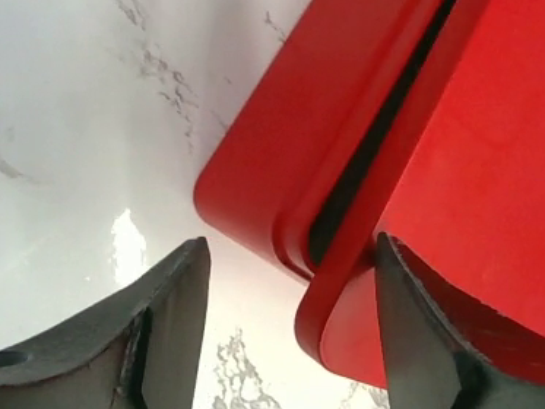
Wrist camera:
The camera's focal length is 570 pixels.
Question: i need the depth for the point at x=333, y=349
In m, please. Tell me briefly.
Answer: About 0.158 metres from the camera.

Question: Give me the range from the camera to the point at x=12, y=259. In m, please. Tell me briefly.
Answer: Somewhere near 0.178 metres.

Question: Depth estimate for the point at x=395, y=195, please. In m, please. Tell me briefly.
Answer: Approximately 0.158 metres.

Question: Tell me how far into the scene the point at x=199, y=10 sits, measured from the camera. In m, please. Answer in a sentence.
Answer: Its depth is about 0.193 metres.

